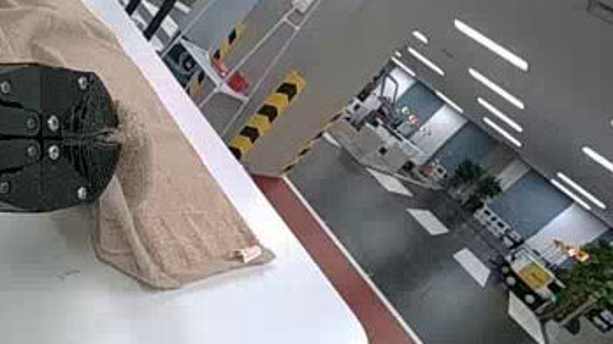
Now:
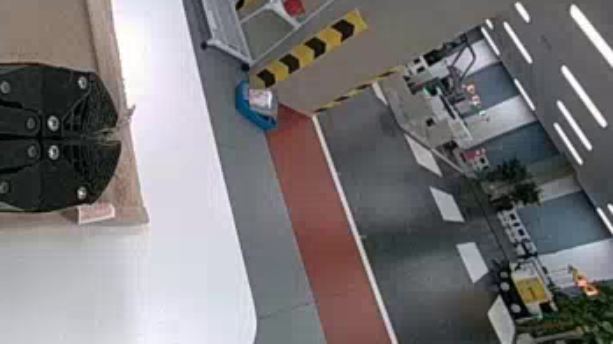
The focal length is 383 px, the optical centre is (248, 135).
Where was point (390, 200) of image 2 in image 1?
[380, 232]
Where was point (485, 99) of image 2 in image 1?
[420, 115]
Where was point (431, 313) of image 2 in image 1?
[460, 329]
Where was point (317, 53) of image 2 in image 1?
[271, 118]
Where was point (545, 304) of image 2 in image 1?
[552, 284]
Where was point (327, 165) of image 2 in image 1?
[313, 217]
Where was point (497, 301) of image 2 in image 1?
[511, 297]
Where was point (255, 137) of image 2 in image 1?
hidden
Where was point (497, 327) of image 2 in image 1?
[523, 323]
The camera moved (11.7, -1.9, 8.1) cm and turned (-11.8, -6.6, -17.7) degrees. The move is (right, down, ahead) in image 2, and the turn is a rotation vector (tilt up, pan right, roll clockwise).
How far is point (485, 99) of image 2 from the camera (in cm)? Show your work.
Same point in image 1: (420, 115)
Lens distortion: small
Corrected for the turn = (420, 115) rotated by (11.8, 6.6, 17.7) degrees = (490, 97)
Shift in x = 490 − 485 = 5 px, too small to triangulate
Depth ≈ 1126.6 cm
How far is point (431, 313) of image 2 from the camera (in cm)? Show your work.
Same point in image 1: (460, 329)
Lens distortion: small
Corrected for the turn = (460, 329) rotated by (11.8, 6.6, 17.7) degrees = (440, 305)
Shift in x = 440 − 431 = 9 px, too small to triangulate
Depth ≈ 338.4 cm
